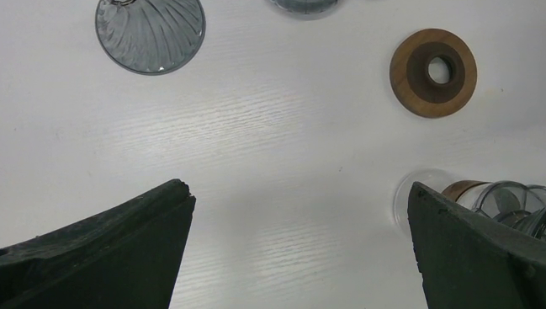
Input: Need the farther of point (432,295) and point (385,251) from the camera. Reply in plain English.
Output: Point (385,251) is farther.
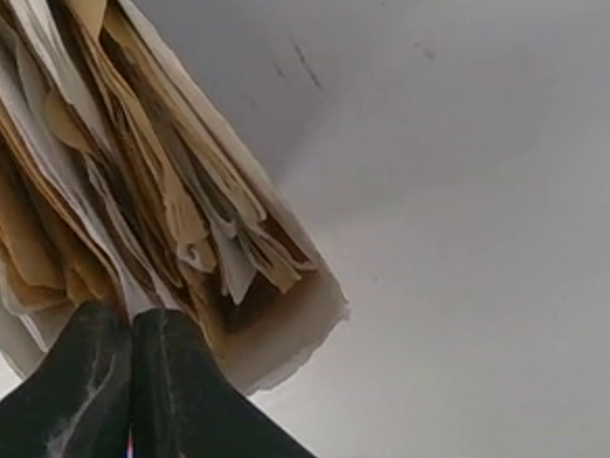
Input: Need the farther of point (484,221) and point (148,327) from the camera. Reply in plain English.
Output: Point (484,221) is farther.
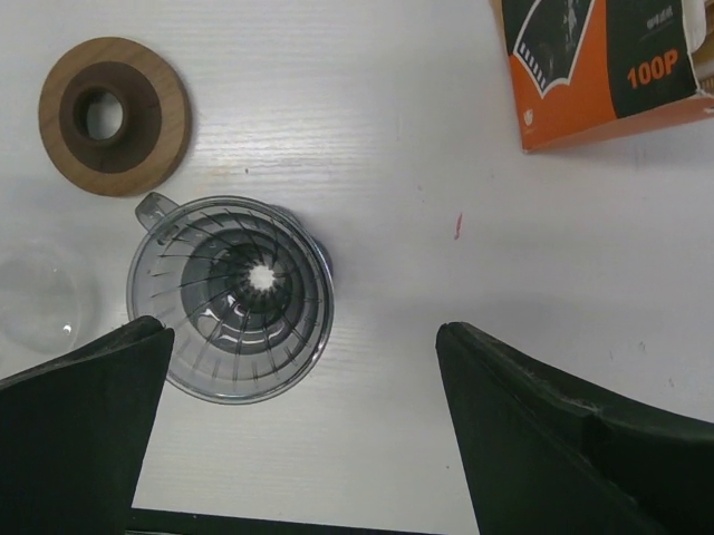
Input: Need the farther of point (598,28) and point (355,485) from the camera. Reply in plain English.
Output: Point (355,485) is farther.
